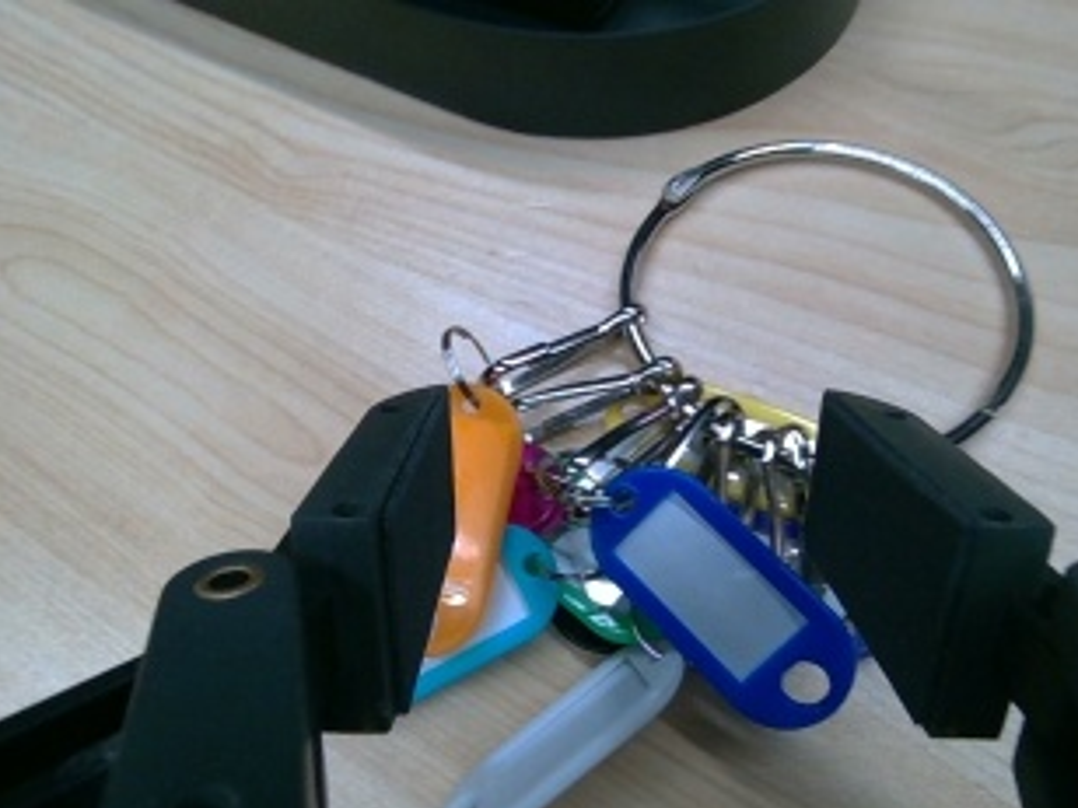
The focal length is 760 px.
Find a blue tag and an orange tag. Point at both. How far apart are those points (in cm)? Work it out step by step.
Blue tag: pixel (698, 568), depth ≈ 11.7 cm
Orange tag: pixel (484, 428), depth ≈ 13.3 cm
Gap across the image ≈ 4.1 cm
Depth gap = 13.3 - 11.7 = 1.6 cm
Distance = √(gap across the image² + depth gap²) = √(4.1² + 1.6²) = 4.4 cm
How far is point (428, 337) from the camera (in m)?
0.169
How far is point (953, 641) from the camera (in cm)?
7.3
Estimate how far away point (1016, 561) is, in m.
0.070
